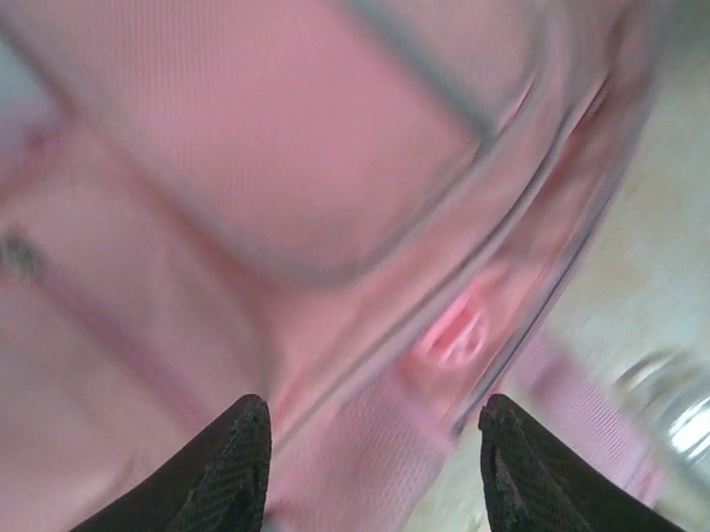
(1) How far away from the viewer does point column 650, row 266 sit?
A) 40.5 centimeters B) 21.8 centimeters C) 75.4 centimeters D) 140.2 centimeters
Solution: B
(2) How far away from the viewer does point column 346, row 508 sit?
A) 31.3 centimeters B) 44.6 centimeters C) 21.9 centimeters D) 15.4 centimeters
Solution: C
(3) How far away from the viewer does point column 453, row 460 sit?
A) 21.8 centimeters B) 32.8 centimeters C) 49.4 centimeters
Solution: A
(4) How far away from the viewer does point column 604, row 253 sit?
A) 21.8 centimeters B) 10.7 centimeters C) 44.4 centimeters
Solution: A
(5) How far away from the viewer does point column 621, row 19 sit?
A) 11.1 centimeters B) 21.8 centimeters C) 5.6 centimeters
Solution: B
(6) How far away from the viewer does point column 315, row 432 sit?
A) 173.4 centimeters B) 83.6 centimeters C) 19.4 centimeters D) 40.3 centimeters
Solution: C
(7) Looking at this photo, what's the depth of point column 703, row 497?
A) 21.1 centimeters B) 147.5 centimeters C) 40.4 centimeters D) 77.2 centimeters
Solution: A
